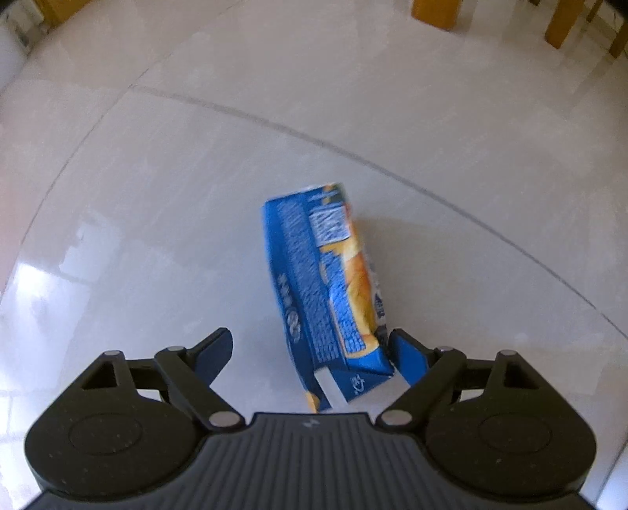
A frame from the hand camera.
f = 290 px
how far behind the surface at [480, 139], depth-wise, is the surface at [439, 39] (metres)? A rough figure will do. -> 0.04
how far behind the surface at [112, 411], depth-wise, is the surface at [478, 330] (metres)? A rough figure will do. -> 0.09
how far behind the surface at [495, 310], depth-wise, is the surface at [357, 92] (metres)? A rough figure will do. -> 0.05
